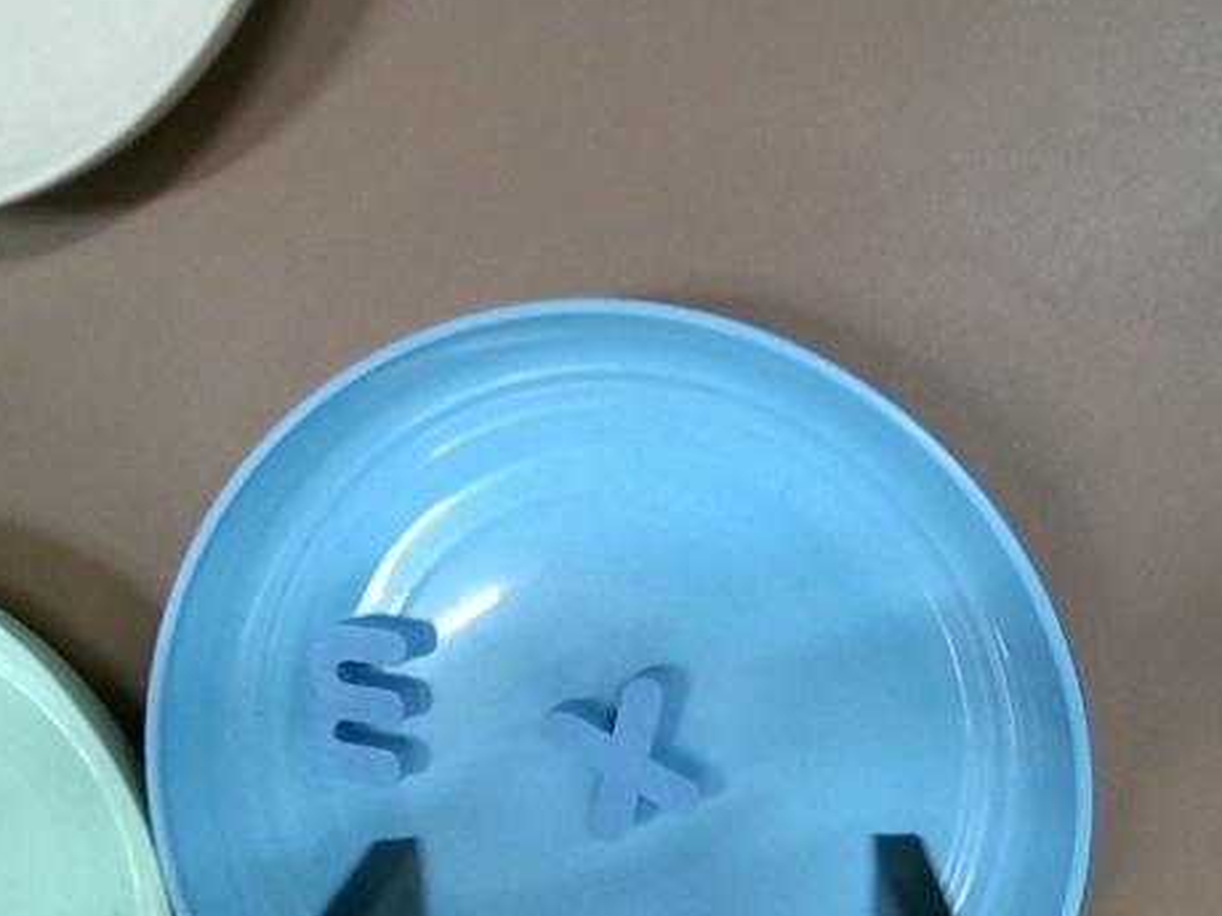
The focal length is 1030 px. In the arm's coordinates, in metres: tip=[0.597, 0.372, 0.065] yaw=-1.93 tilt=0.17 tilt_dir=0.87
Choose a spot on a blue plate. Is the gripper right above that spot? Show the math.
Blue plate: at (595, 597)
Spot straight below the gripper: (703, 766)
Offset right in the image ≈ -0.023 m
Offset up in the image ≈ 0.035 m
Image right, in the arm's axes = (cos(yaw), sin(yaw)) = (cos(-1.93), sin(-1.93)) = (-0.352, -0.936)
Image up, in the arm's axes = (-sin(yaw), cos(yaw)) = (0.936, -0.352)
Move = offset right * image right + offset up * image up = -0.023 * (-0.352, -0.936) + 0.035 * (0.936, -0.352) = (0.041, 0.009) m
Goal = tip + move = (0.597, 0.372) + (0.041, 0.009) = (0.638, 0.381) m
Distance to move = sqrt(0.041^2 + 0.009^2) = 0.042 m
Lined up (within 0.02 m)? 0.042 >= 0.02, so no
